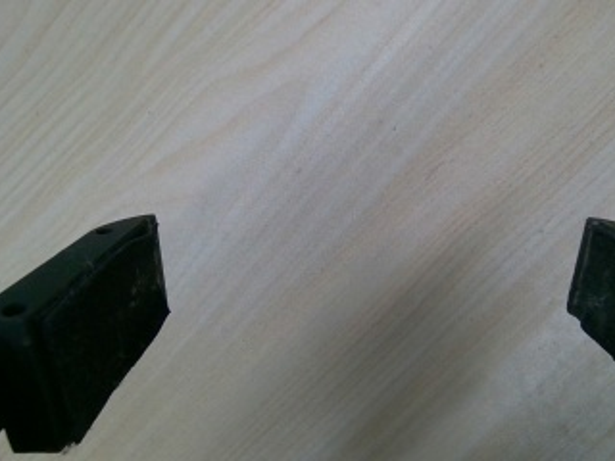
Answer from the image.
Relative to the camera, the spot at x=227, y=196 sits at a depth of 162 millimetres.
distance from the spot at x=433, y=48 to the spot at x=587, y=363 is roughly 119 millimetres
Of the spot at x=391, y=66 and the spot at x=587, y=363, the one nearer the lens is the spot at x=587, y=363.
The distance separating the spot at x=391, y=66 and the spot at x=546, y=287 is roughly 95 millimetres.
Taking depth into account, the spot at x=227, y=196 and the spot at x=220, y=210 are 6 millimetres apart.
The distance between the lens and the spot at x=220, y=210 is 162 millimetres.
